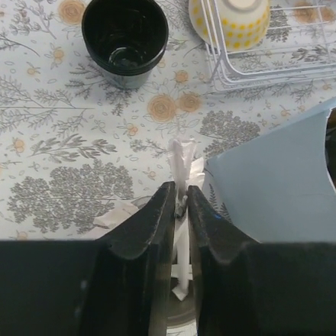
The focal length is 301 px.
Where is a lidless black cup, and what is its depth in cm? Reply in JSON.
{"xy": [125, 34], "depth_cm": 37.2}
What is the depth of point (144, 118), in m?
0.41
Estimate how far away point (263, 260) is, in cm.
3.9
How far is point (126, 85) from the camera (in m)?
0.38
